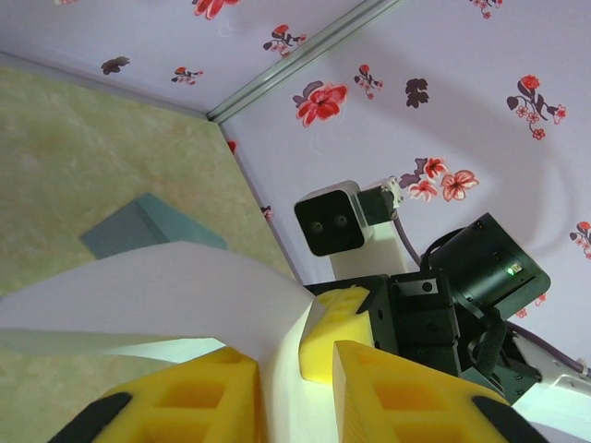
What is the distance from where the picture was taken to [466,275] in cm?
26.0

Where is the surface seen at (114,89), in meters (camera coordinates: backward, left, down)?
(-0.544, 0.273, -0.200)

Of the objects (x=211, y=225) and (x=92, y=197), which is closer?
(x=92, y=197)

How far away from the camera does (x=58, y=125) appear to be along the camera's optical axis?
40.8 cm

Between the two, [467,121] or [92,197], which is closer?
[92,197]

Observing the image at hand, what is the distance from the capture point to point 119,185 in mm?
448

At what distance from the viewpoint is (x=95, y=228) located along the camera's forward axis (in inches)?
15.29

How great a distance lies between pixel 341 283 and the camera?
22.7 centimetres

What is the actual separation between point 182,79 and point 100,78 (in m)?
0.154

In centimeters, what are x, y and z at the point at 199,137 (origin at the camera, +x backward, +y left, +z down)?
(-69.4, 18.5, -15.9)

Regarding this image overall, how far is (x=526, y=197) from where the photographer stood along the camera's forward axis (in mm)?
679

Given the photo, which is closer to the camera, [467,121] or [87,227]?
[87,227]

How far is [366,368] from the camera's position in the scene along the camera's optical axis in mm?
74

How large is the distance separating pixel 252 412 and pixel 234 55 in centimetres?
68.2

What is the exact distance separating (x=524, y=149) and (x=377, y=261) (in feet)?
1.952

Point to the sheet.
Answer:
[158, 295]

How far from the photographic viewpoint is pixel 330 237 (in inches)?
9.39

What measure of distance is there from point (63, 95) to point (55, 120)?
47mm
